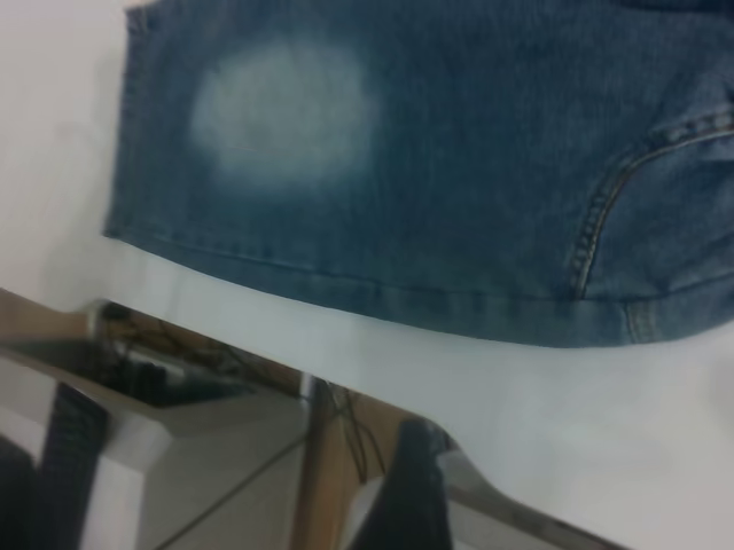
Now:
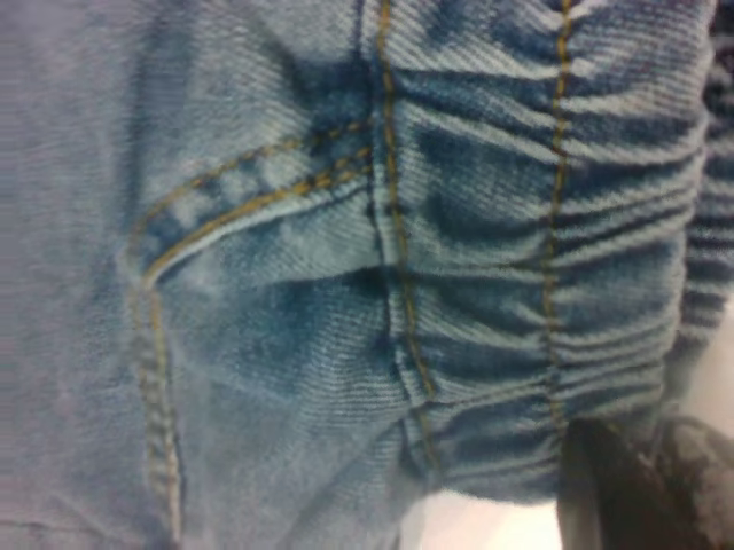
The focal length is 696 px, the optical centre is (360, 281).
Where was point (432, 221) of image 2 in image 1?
out of view
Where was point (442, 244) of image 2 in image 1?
out of view
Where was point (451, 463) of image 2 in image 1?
[731, 242]
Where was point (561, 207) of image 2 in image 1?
out of view
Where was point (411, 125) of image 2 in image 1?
out of view
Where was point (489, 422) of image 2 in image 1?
out of view
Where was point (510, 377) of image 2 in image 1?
out of view
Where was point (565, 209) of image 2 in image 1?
out of view
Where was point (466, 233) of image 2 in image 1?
out of view
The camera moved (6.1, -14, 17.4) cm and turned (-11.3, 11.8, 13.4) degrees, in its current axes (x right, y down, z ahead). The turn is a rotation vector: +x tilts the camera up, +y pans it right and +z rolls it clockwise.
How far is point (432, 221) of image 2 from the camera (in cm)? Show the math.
In image 1: out of view, so can't triangulate
Depth ≈ 11.6 cm
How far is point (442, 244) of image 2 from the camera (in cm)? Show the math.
In image 1: out of view, so can't triangulate
Depth ≈ 11.7 cm
